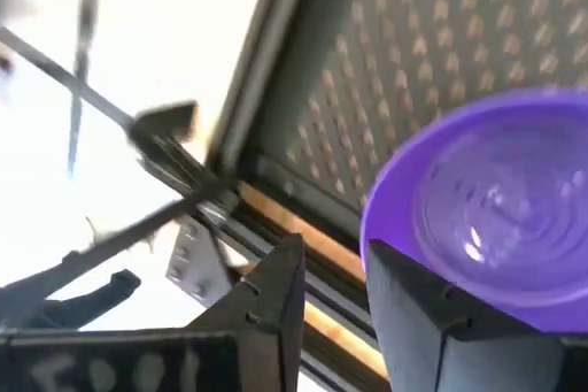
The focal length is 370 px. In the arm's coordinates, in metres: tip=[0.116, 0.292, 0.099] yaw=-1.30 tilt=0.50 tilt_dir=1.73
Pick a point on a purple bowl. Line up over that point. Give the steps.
Purple bowl: pixel (519, 201)
Spot straight below the gripper: (389, 202)
Offset right in the picture ≈ 0.048 m
Offset up in the picture ≈ 0.000 m
Picture right, in the arm's axes = (cos(yaw), sin(yaw)) = (cos(-1.30), sin(-1.30)) = (0.267, -0.964)
Picture up, in the arm's axes = (-sin(yaw), cos(yaw)) = (0.964, 0.267)
Move = offset right * picture right + offset up * picture up = 0.048 * (0.267, -0.964) + 0.000 * (0.964, 0.267) = (0.013, -0.046) m
New position = tip + move = (0.116, 0.292) + (0.013, -0.046) = (0.129, 0.246) m
Distance to move = sqrt(0.013^2 + (-0.046)^2) = 0.048 m
Already lined up (within 0.02 m)? 0.048 >= 0.02, so no
